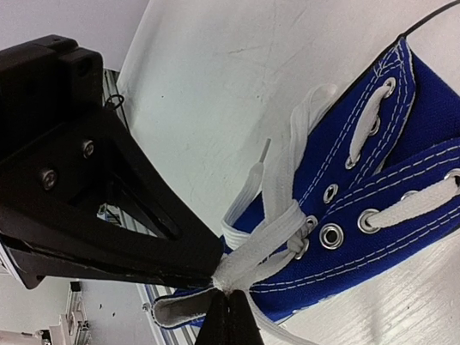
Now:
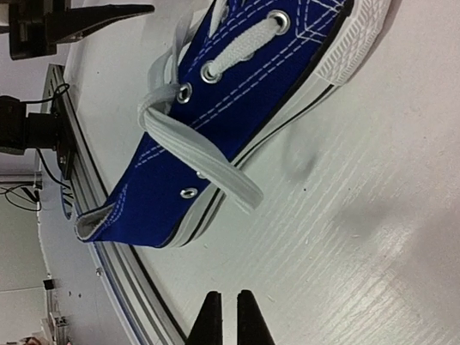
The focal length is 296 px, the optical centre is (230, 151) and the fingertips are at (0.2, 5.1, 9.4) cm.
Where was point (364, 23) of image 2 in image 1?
out of view
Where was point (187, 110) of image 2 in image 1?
[332, 255]
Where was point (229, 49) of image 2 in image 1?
[401, 205]
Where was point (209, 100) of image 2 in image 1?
[361, 250]
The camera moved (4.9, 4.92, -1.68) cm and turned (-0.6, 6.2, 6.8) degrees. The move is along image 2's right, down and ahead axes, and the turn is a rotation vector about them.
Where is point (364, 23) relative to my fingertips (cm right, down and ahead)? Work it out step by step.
In image 1: out of view, so can't triangulate
Depth by eye ≈ 9.9 cm
Right of the camera ≈ 5.1 cm
Down from the camera ≈ -4.9 cm
Offset = (right, down, depth) − fingertips = (5.1, -4.9, 9.9) − (0.2, 5.1, 9.4) = (4.9, -10.0, 0.5) cm
Between the fingers? no
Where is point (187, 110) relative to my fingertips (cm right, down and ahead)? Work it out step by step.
In image 1: (332, 255)
Lens distortion: significant, but it mostly cancels in the depth
With the camera's turn undone = (332, 255) rotated by (0.6, -6.2, -6.8) degrees = (308, 238)
Disparity in y = 238 − 110 = 128 px
Pixels from centre = 238 − 151 = 87 px
Depth = (focal length × move down − pixels from centre × move ahead) ÷ disparity = (296 × 4.92 − 87 × (-1.68)) ÷ 128 = (1456.32 − (-146.16)) ÷ 128 = 1602.48 ÷ 128 = 12.5 cm
Right of the camera = (x − centre x) × depth ÷ focal length = (187 − 230) × 12.5 ÷ 296 = -1.8 cm
Down from the camera = (y − centre y) × depth ÷ focal length = (110 − 151) × 12.5 ÷ 296 = -1.7 cm
Offset = (right, down, depth) − fingertips = (-1.8, -1.7, 12.5) − (0.2, 5.1, 9.4) = (-2.0, -6.8, 3.1) cm
Between the fingers? no
